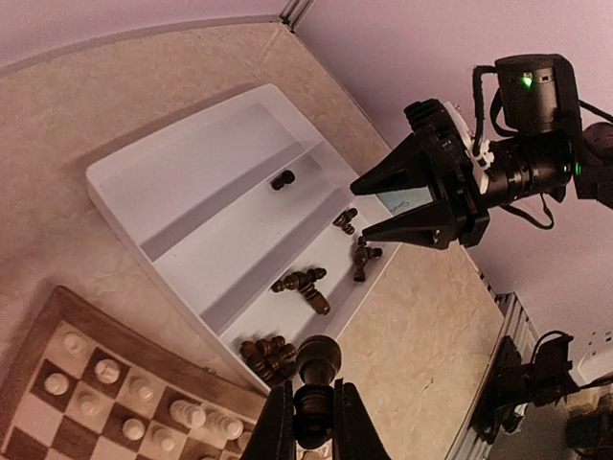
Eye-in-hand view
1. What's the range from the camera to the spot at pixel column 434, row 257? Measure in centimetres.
49.8 cm
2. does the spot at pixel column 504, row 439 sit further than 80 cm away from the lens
no
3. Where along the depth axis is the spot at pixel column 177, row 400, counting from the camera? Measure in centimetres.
22.4 cm
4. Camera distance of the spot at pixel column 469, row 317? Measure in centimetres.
48.9 cm
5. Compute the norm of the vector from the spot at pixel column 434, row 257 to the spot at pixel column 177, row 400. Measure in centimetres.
41.3 cm
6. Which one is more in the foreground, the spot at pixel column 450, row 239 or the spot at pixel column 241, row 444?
the spot at pixel column 241, row 444
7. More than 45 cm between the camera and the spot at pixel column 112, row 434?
no
